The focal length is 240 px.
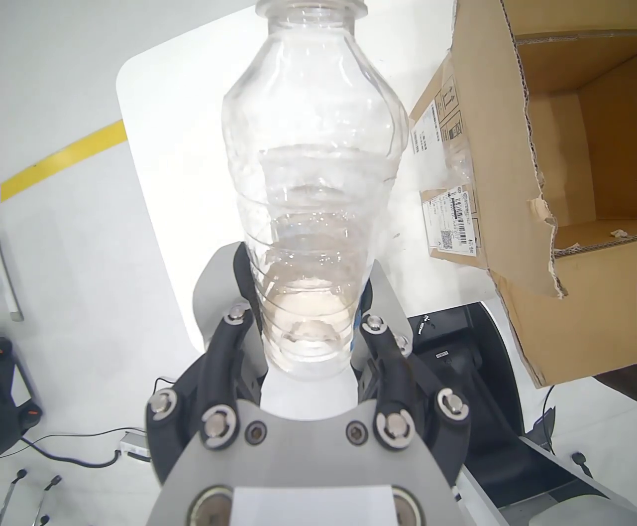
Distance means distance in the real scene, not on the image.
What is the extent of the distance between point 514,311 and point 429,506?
25.4cm

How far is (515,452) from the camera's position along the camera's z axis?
1.918ft

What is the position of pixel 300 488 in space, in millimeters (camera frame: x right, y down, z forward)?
(-2, 48, 48)

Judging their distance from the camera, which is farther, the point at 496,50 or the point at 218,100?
the point at 218,100

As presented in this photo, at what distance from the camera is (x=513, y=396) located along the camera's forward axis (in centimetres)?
68.6

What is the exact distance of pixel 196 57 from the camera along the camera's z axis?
392 millimetres

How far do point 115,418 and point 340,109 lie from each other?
1809 millimetres

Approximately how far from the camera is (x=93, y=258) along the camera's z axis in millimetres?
1139

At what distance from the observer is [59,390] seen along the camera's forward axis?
1249mm

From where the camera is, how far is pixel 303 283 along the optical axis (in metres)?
0.089

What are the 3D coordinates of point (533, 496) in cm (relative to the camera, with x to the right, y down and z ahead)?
(57.2, 59.3, 51.9)

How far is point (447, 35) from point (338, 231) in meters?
0.499

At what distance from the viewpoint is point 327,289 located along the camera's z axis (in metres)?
0.093

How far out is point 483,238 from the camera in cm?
23.6

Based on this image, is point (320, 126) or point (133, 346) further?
point (133, 346)

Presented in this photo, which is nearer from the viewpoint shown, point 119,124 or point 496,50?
point 496,50

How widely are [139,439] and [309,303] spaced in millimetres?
1697

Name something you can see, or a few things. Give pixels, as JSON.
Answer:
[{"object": "clear bottle", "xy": [308, 175]}]
